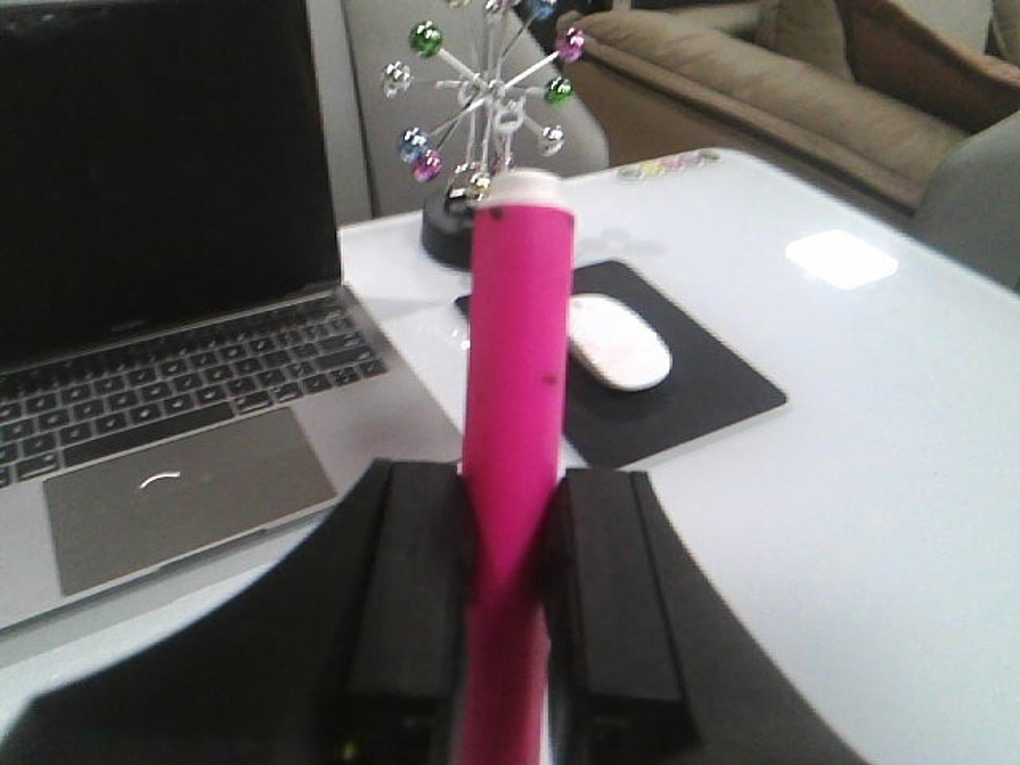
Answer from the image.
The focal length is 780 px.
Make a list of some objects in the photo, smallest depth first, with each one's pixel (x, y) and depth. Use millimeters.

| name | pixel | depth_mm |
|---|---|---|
| silver laptop | [188, 365] | 510 |
| black mouse pad | [708, 388] | 542 |
| white computer mouse | [608, 337] | 544 |
| colorful ball desk ornament | [490, 101] | 599 |
| gray chair | [378, 31] | 817 |
| gray chair | [969, 211] | 888 |
| brown sofa | [861, 101] | 1232 |

